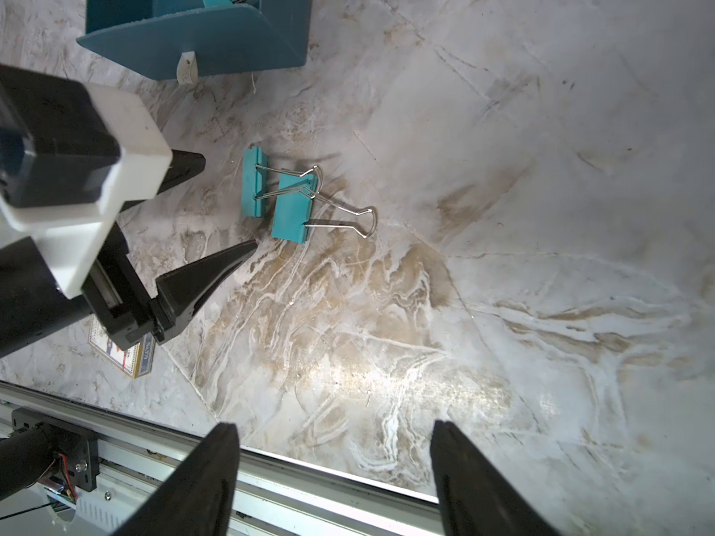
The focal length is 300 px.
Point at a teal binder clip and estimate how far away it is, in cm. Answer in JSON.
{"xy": [299, 186], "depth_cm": 23.2}
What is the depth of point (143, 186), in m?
0.123
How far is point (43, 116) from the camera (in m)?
0.097
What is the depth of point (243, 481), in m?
0.286
